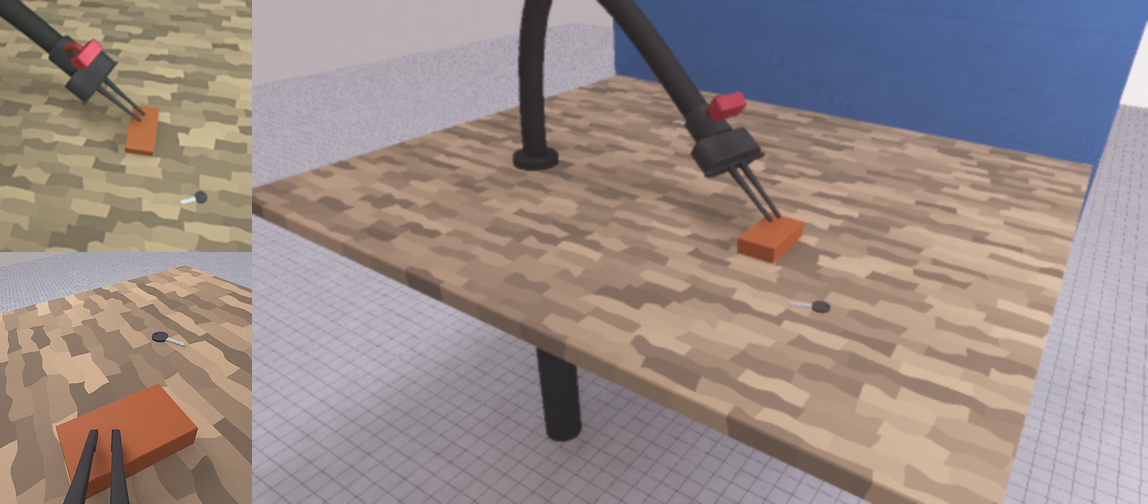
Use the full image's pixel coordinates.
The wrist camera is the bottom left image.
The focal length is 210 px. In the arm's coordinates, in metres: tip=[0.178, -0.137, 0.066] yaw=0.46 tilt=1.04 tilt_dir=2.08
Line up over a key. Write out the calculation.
Key: pixel (165, 337)
Going straight down, the gripper lands at: (106, 437)
Error right in the image ≈ 0.083 m
Error up in the image ≈ 0.178 m
Image right, in the arm's axes = (cos(yaw), sin(yaw)) = (cos(0.46), sin(0.46)) = (0.896, 0.444)
Image up, in the arm's axes = (-sin(yaw), cos(yaw)) = (-0.444, 0.896)
Move = error right * image right + error up * image up = 0.083 * (0.896, 0.444) + 0.178 * (-0.444, 0.896) = (-0.005, 0.196) m
Goal = tip + move = (0.178, -0.137) + (-0.005, 0.196) = (0.173, 0.059) m
Length of the move = sqrt((-0.005)^2 + 0.196^2) = 0.196 m
Already lined up (within 0.02 m)? 0.196 >= 0.02, so no
